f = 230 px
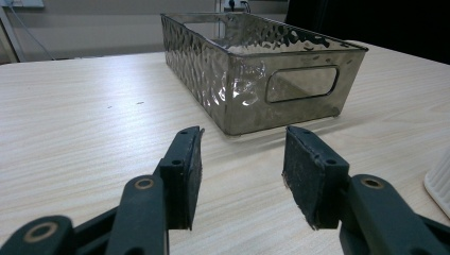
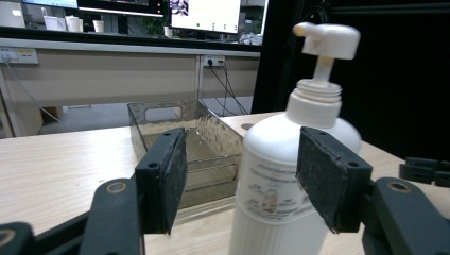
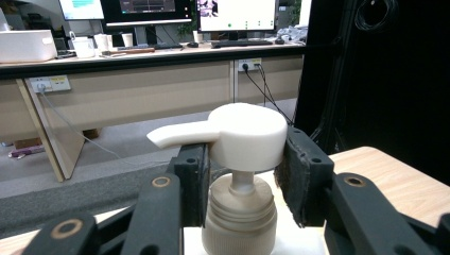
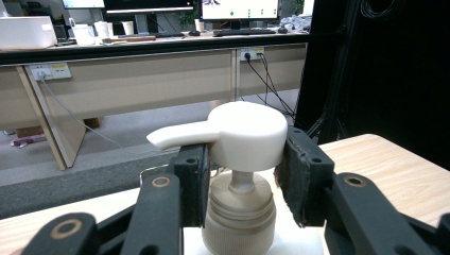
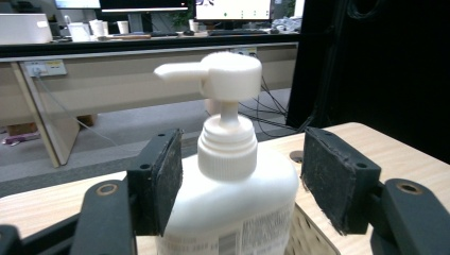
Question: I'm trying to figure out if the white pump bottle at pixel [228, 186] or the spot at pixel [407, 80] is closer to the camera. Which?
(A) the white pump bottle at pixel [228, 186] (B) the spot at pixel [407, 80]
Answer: A

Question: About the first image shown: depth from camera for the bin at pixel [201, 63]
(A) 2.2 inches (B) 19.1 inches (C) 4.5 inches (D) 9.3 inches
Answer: D

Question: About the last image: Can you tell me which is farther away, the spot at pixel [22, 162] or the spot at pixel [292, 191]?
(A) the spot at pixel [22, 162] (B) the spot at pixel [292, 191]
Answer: A

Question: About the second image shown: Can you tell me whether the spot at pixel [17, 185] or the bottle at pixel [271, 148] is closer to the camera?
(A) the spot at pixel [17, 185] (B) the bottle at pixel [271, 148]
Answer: B

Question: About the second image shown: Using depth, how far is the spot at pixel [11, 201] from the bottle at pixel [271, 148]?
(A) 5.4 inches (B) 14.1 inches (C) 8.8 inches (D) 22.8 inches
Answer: B

